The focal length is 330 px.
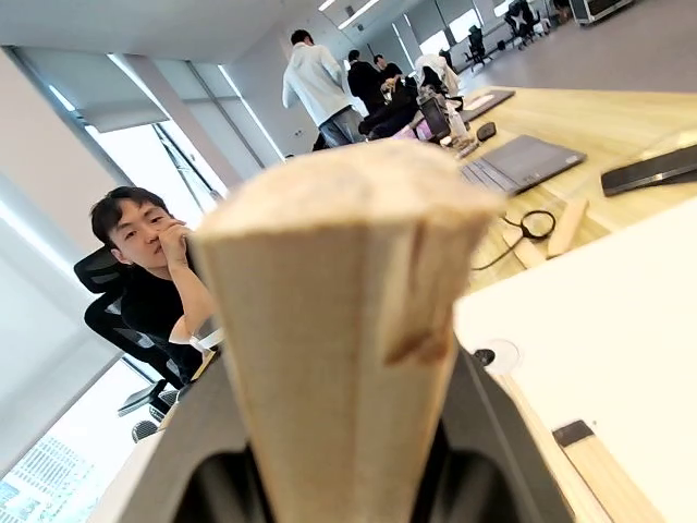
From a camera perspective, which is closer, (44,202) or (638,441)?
(638,441)

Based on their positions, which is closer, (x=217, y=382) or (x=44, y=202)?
(x=217, y=382)

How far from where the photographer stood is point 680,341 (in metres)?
0.26

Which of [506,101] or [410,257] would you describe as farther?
[506,101]

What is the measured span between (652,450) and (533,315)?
16.6 cm

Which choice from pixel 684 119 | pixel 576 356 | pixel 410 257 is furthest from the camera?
pixel 684 119

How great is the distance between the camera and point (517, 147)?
2.611 ft

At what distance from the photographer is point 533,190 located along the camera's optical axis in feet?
1.96

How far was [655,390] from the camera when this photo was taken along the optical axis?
0.24 m

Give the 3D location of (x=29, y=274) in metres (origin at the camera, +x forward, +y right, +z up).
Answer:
(1.466, -1.423, 0.033)

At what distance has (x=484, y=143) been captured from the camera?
1033 mm

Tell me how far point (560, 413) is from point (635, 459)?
0.182ft

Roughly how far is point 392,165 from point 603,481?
0.852 ft

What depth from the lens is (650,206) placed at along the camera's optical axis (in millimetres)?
400

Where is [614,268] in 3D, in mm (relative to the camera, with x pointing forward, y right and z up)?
(350, 281, 14)

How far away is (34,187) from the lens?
4.449 feet

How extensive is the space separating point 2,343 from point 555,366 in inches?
73.45

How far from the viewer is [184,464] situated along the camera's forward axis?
5.2 cm

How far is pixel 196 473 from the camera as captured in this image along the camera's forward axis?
0.169 ft

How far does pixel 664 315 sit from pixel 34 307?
6.612 ft

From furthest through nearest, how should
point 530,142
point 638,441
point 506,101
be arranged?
1. point 506,101
2. point 530,142
3. point 638,441

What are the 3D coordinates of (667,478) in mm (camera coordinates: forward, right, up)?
(200, 198, -123)

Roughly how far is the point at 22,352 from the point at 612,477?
1896mm
